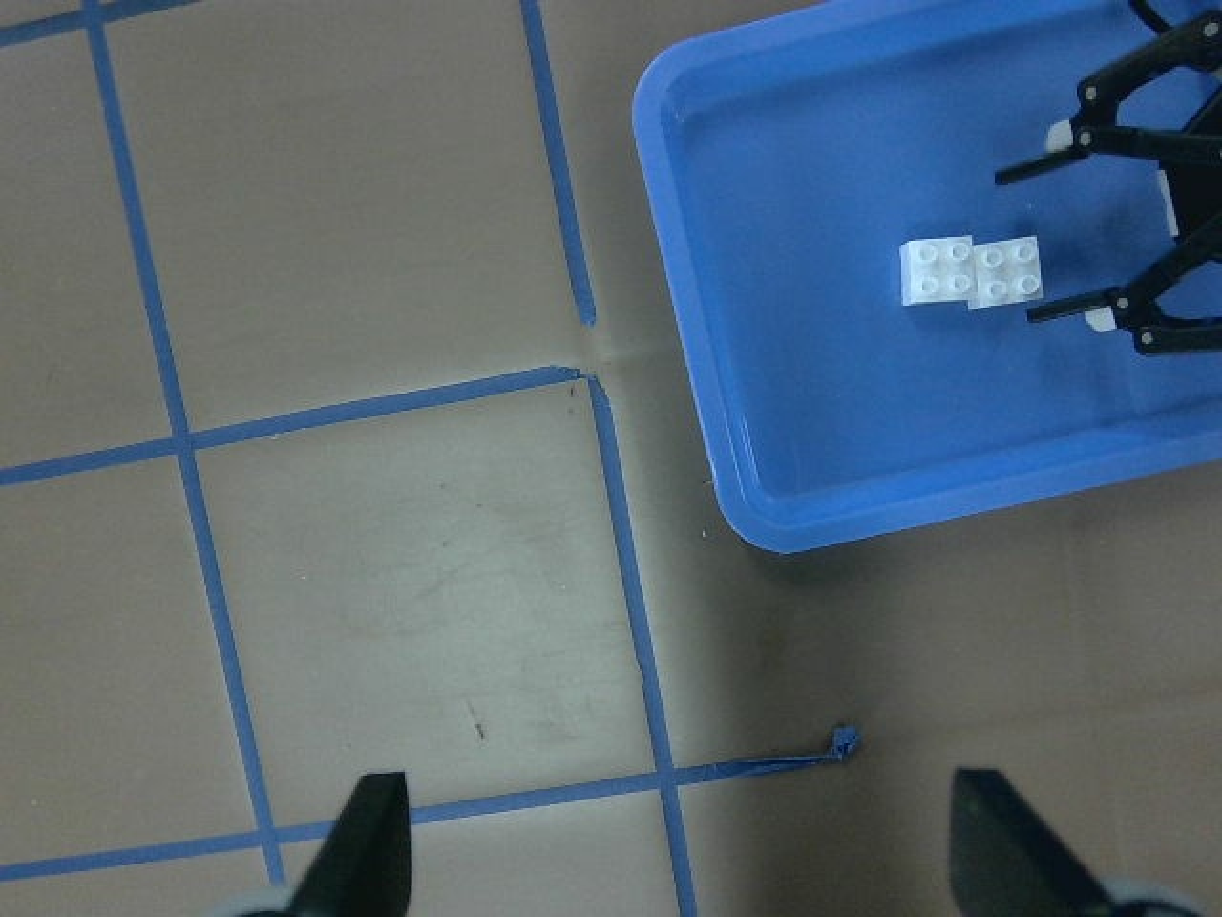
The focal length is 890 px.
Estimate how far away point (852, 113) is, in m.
0.470
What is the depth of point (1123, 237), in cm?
46.8
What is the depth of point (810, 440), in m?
0.487
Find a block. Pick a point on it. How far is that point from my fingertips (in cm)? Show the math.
Where the fingertips would meet: at (684, 779), depth ≈ 16.0 cm
Block: at (936, 266), depth ≈ 45.8 cm
Ahead = object depth - fingertip depth = 45.8 - 16.0 = 29.8 cm
Right of the fingertips ≈ 15.3 cm
Down from the fingertips ≈ -15.9 cm
Distance = √(ahead² + right² + down²) = √(29.8² + 15.3² + (-15.9)²) = 37.1 cm
